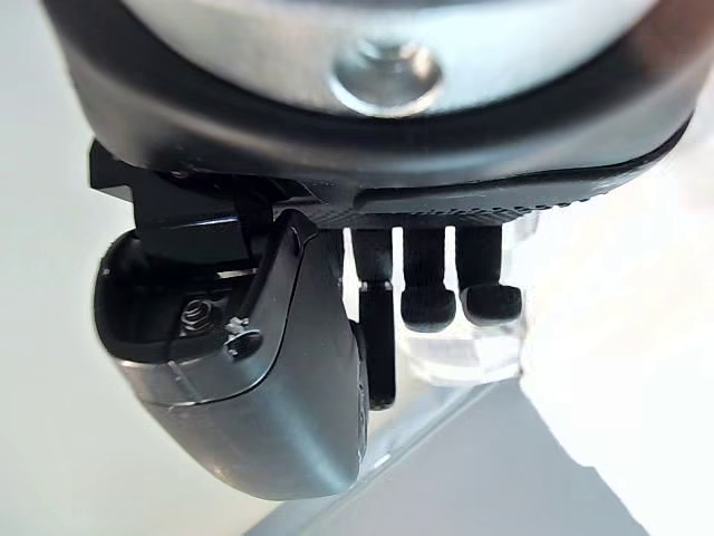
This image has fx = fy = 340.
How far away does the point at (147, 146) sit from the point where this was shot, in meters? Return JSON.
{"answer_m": 0.05}
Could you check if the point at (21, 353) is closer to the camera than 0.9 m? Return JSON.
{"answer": true}
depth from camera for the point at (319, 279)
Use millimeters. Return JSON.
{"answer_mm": 73}
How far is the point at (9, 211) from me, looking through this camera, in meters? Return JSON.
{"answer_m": 0.40}
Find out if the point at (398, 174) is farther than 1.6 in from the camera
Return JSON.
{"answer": true}
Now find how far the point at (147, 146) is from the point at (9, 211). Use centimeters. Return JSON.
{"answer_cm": 53}
